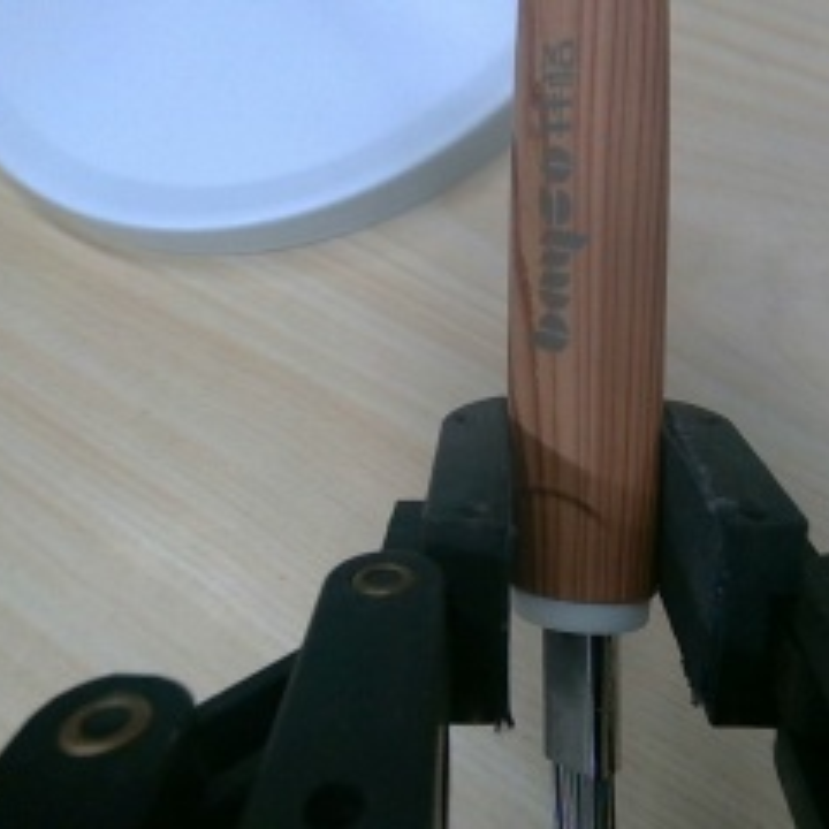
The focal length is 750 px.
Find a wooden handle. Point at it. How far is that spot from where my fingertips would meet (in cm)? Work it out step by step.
Where the fingertips would meet: pixel (572, 457), depth: about 11.2 cm
Wooden handle: pixel (588, 226), depth: about 8.5 cm
Forward = object depth - fingertip depth = 8.5 - 11.2 = -2.7 cm
Right of the fingertips: about 0.0 cm
Down from the fingertips: about -2.8 cm
Distance = sqrt(forward^2 + right^2 + down^2) = sqrt((-2.7)^2 + 0.0^2 + (-2.8)^2) = 3.9 cm
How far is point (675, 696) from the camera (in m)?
0.142
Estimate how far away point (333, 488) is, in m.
0.166
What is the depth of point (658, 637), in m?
0.145
